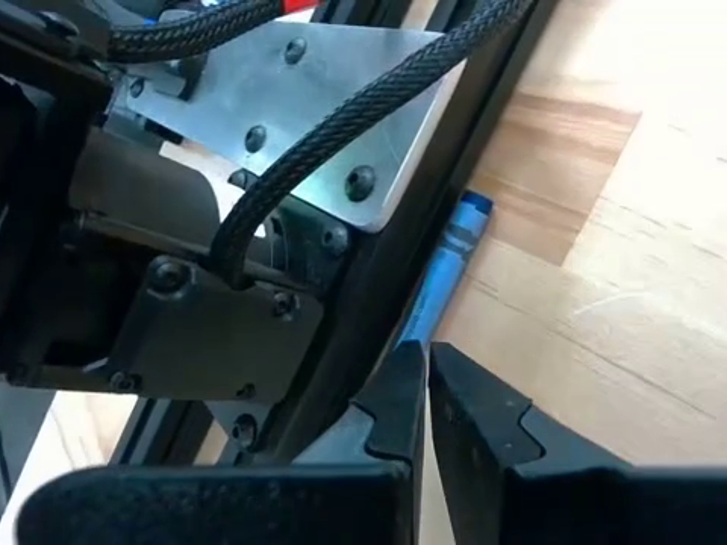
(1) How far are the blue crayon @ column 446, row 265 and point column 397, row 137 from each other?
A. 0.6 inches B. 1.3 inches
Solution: B.
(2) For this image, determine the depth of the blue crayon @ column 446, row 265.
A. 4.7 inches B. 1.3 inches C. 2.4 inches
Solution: A.
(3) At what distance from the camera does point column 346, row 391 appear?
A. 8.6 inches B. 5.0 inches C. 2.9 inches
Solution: B.
